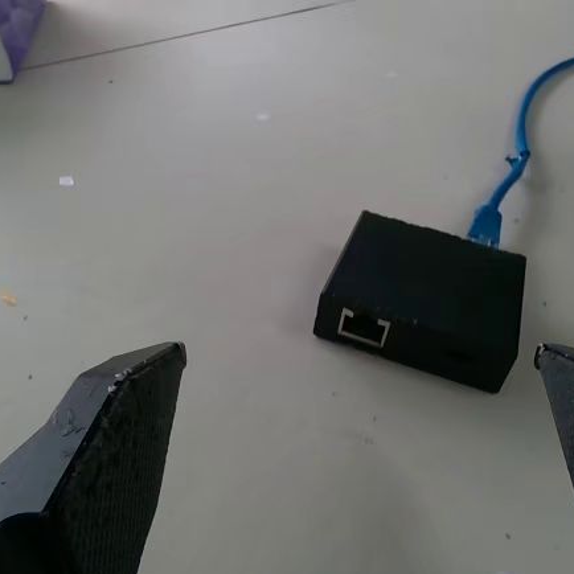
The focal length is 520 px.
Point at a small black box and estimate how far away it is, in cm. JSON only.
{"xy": [423, 298], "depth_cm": 14.8}
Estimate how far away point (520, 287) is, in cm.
15.6
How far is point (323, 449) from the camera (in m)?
0.128
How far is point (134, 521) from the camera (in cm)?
7.4
